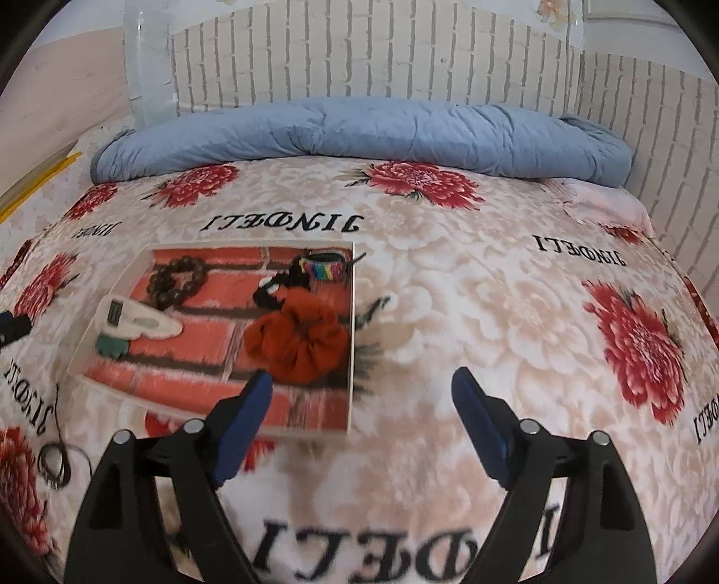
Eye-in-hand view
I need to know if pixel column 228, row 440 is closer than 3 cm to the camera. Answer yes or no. No
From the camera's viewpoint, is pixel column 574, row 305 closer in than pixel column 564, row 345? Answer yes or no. No
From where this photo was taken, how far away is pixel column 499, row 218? About 47.6 cm
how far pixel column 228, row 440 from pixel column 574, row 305 About 42.6 cm
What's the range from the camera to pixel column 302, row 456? About 19.4 cm
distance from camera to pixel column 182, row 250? About 34.3 cm
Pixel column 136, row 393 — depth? About 20.6 cm
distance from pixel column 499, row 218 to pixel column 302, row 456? About 50.8 cm
